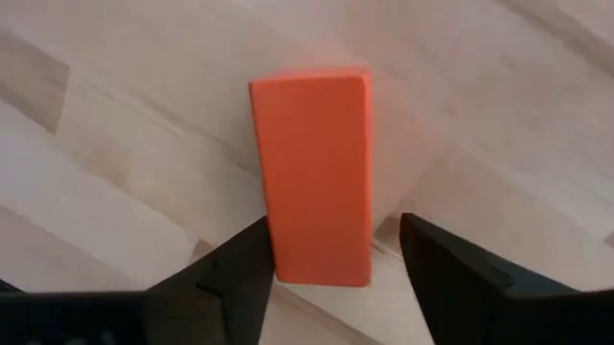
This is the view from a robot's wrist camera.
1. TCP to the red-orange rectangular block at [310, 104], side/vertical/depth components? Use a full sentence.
For the jaws to reach the red-orange rectangular block, they need to travel 11 millimetres left, 45 millimetres up and 22 millimetres back.
